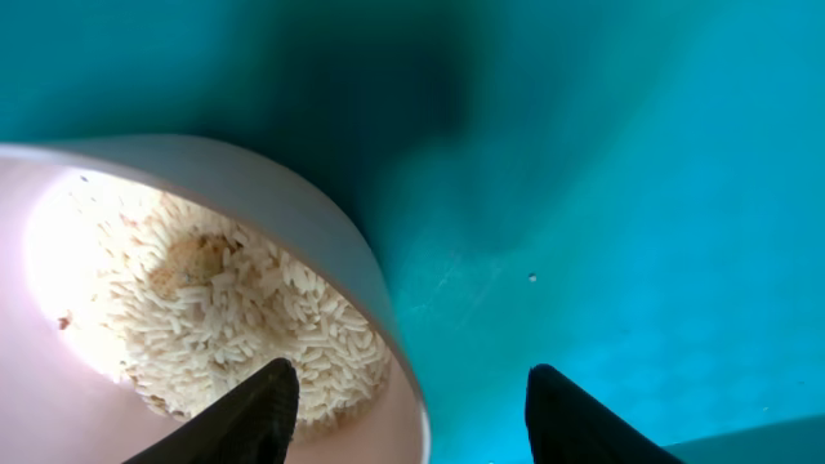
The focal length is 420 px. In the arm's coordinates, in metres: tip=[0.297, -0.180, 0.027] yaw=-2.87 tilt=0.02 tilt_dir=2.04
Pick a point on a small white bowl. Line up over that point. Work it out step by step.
Small white bowl: at (75, 419)
Where the gripper would land: (410, 298)
Error right in the picture ~ -0.097 m
Error up in the picture ~ -0.031 m
Picture right, in the arm's axes = (cos(yaw), sin(yaw)) = (cos(-2.87), sin(-2.87)) = (-0.963, -0.268)
Picture up, in the arm's axes = (-sin(yaw), cos(yaw)) = (0.268, -0.963)
Move = error right * picture right + error up * picture up = -0.097 * (-0.963, -0.268) + (-0.031) * (0.268, -0.963) = (0.085, 0.056) m
Target = tip + move = (0.297, -0.180) + (0.085, 0.056) = (0.382, -0.124) m
Distance to move = sqrt(0.085**2 + 0.056**2) = 0.102 m
Lined up already (within 0.02 m)? 0.102 >= 0.02, so no
